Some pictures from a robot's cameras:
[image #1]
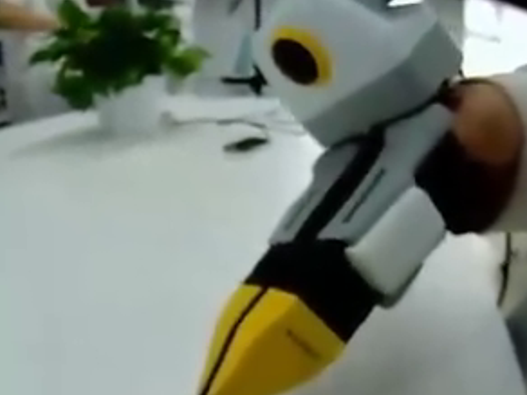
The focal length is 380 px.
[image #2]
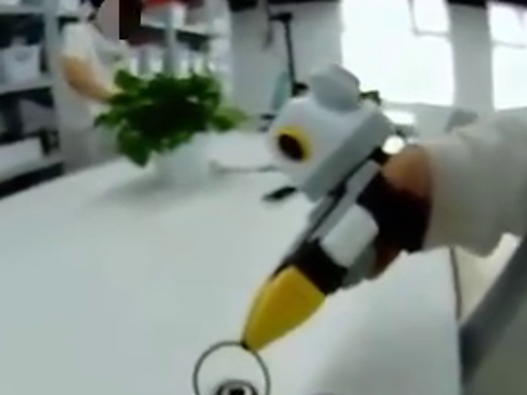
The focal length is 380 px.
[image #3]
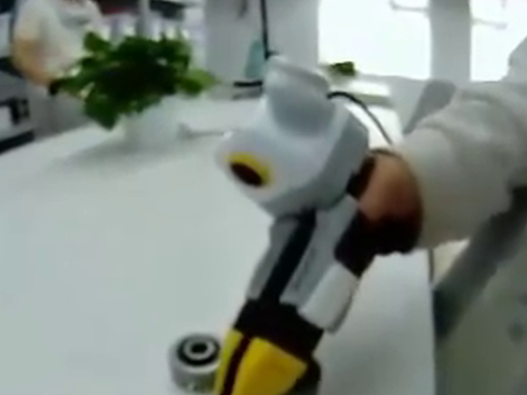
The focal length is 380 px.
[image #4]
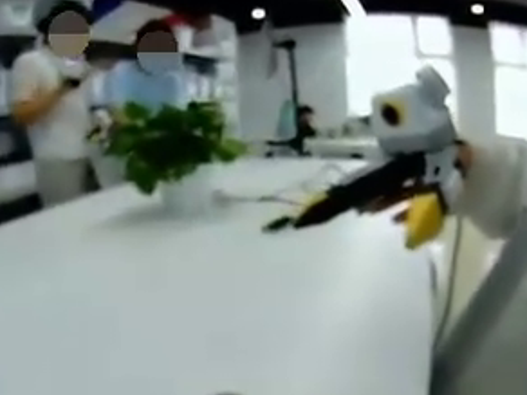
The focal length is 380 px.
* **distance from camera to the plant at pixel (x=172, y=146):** 0.914 m
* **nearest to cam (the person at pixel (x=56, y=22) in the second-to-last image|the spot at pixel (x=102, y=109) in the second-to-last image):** The spot at pixel (x=102, y=109) in the second-to-last image
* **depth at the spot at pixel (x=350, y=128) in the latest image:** 4.738 m
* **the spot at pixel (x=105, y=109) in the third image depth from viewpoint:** 0.823 m
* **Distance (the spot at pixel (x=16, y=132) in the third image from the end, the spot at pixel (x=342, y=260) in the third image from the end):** 3.014 m
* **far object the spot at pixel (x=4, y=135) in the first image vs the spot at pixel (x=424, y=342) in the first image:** The spot at pixel (x=4, y=135) in the first image
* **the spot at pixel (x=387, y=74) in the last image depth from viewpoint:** 4.947 m
